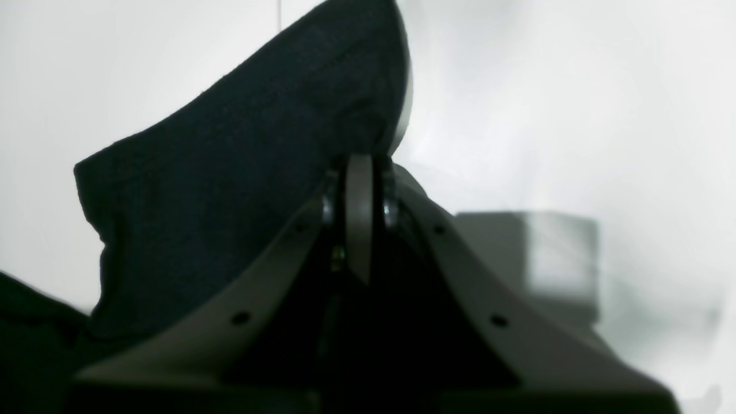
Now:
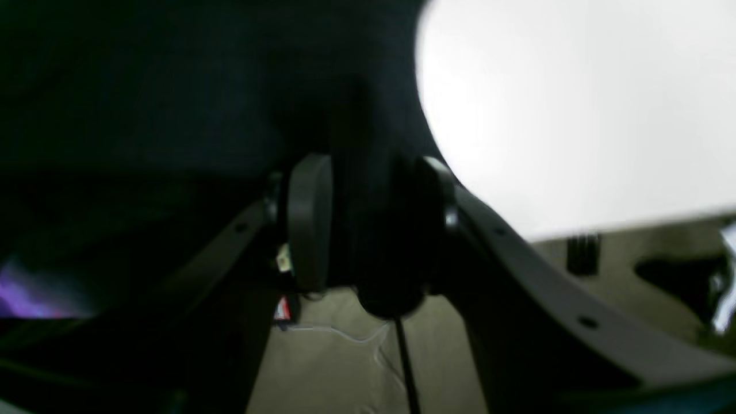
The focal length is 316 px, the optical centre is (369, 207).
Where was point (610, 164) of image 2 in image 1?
out of view
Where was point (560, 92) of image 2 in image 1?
out of view
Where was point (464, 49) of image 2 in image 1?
out of view
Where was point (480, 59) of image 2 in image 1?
out of view
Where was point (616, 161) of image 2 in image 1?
out of view
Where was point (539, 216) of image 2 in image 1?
out of view
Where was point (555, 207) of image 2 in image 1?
out of view
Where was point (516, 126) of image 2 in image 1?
out of view
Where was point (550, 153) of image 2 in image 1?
out of view
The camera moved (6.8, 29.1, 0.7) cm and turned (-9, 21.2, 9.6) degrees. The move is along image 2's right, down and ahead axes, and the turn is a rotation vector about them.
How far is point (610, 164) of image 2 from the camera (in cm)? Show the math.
In image 1: out of view, so can't triangulate
Estimated depth ≈ 15.9 cm
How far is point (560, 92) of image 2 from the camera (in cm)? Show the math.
In image 1: out of view, so can't triangulate
Estimated depth ≈ 15.0 cm
